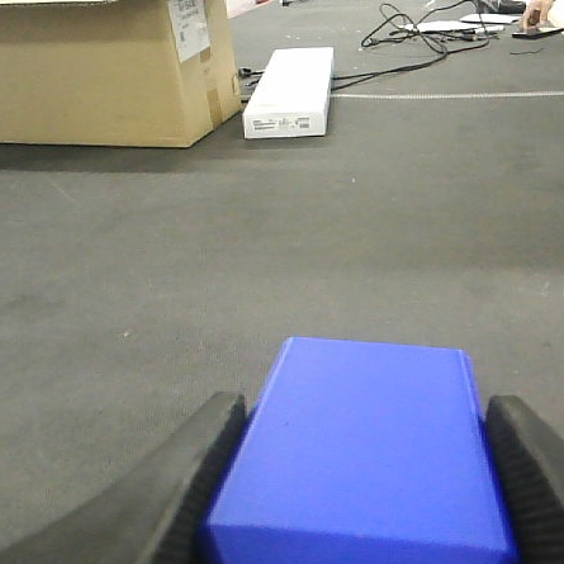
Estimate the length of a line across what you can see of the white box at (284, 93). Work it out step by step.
True size ≈ 14.3 cm
Edge pixels: (254, 93), (328, 93)
Apparent size = 328 − 254 = 74 px
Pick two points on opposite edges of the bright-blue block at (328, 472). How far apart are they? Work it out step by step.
True size ≈ 4.3 cm
Edge pixels: (229, 472), (494, 474)
Apparent size = √((494 − 229)² + (474 − 472)²) = 265 px
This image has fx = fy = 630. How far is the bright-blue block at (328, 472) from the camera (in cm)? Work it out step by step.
Distance = focal length × true size ÷ apparent size = 630 × 4.3 ÷ 265 = 10.2 cm
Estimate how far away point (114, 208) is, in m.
0.852
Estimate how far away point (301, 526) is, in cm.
8.8
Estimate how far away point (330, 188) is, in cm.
88.3
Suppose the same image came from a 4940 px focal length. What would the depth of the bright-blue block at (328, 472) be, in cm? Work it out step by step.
Distance = focal length × true size ÷ apparent size = 4940 × 4.3 ÷ 265 = 80.2 cm
